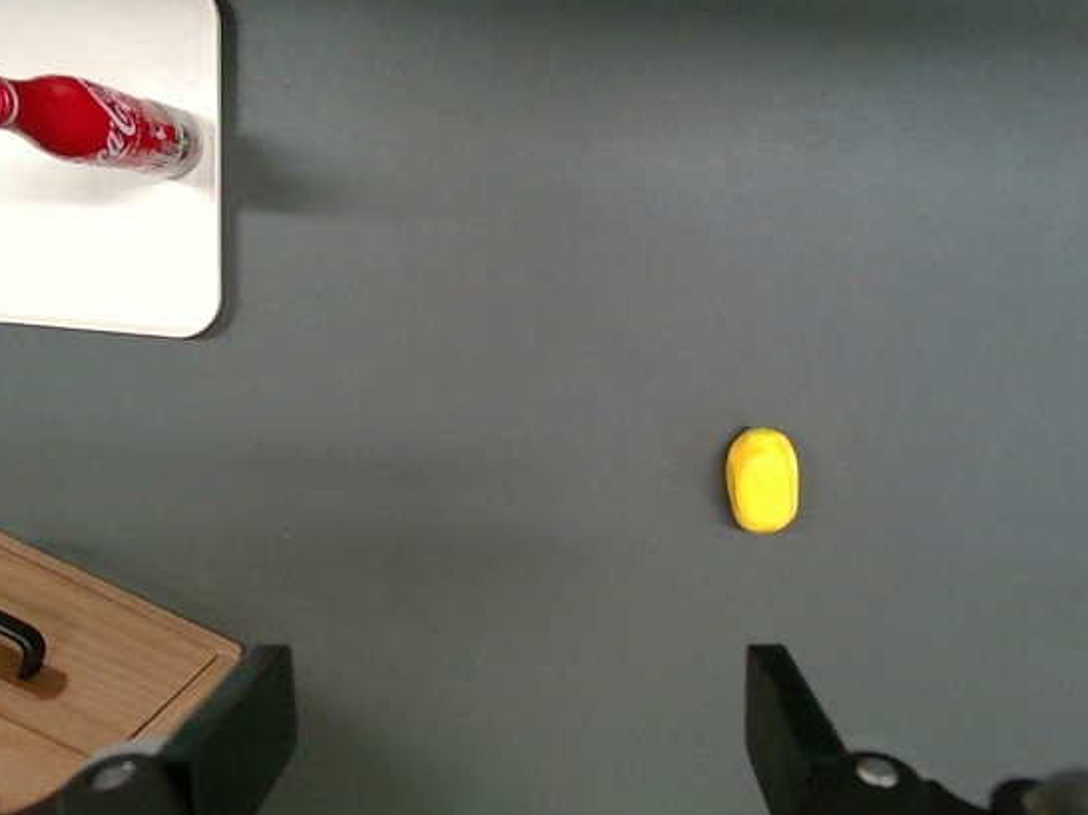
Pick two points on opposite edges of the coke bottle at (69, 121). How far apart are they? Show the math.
True size ≈ 5.0 cm
Endpoints: (60, 159), (80, 78)
Size in the image = √((80 - 60)² + (159 - 78)²) = 83 px
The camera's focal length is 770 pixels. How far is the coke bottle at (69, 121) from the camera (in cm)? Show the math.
Distance = focal length × true size / size in the image = 770 × 5.0 / 83 = 46.4 cm
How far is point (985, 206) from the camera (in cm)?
55.1
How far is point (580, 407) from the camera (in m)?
0.60
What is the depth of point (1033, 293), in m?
0.56
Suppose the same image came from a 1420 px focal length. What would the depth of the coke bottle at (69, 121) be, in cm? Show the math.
Distance = focal length × true size / size in the image = 1420 × 5.0 / 83 = 85.5 cm
